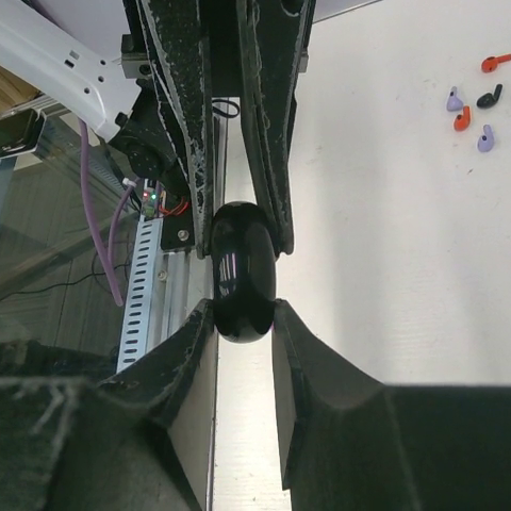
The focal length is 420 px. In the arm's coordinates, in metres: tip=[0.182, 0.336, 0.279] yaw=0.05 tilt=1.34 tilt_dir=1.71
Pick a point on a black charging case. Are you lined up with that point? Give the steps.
Black charging case: at (245, 267)
Going straight down, the gripper lands at: (245, 307)
Offset right in the picture ≈ 0.009 m
Offset up in the picture ≈ 0.005 m
Picture right, in the arm's axes = (cos(yaw), sin(yaw)) = (cos(0.05), sin(0.05)) = (0.999, 0.050)
Picture up, in the arm's axes = (-sin(yaw), cos(yaw)) = (-0.050, 0.999)
Move = offset right × picture right + offset up × picture up = 0.009 × (0.999, 0.050) + 0.005 × (-0.050, 0.999) = (0.009, 0.005) m
Goal = tip + move = (0.182, 0.336) + (0.009, 0.005) = (0.191, 0.341) m
Distance to move = √(0.009² + 0.005²) = 0.010 m
Lined up (within 0.02 m)? 0.010 < 0.02, so yes
